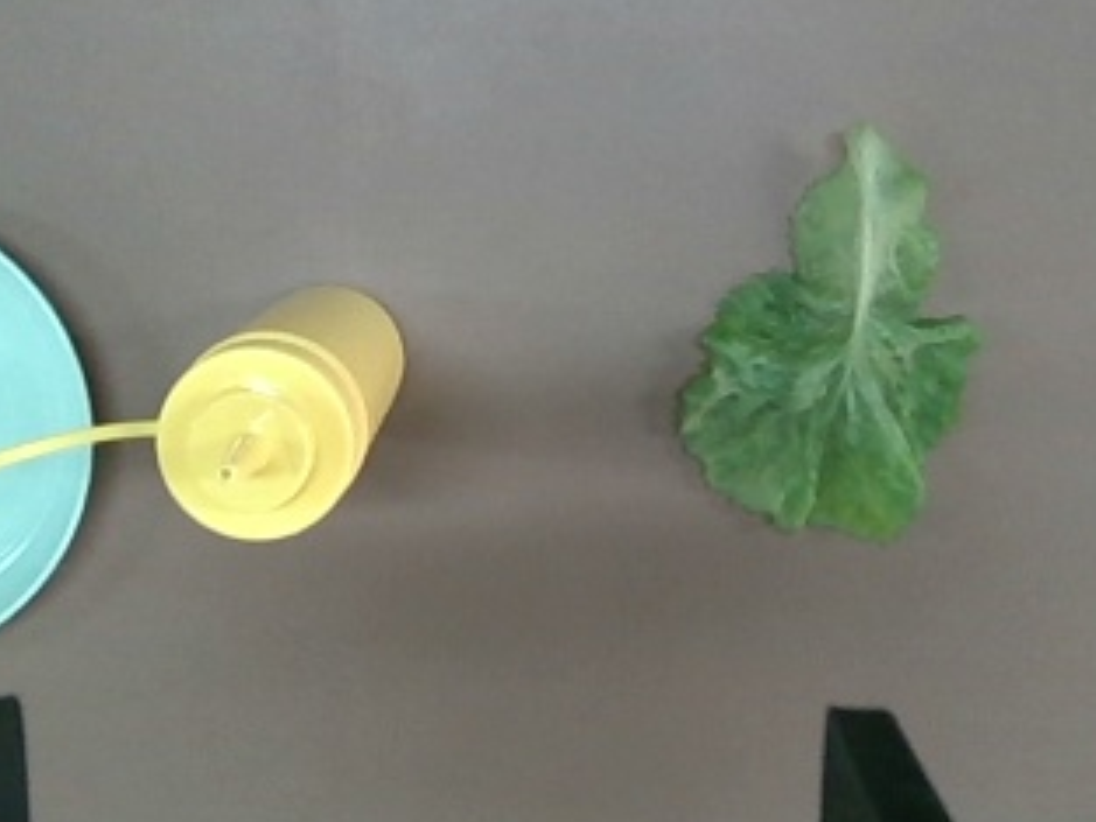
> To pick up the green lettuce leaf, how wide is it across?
10.6 centimeters
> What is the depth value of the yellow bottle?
41.0 centimeters
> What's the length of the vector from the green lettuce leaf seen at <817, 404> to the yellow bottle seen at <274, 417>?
24.9 centimeters
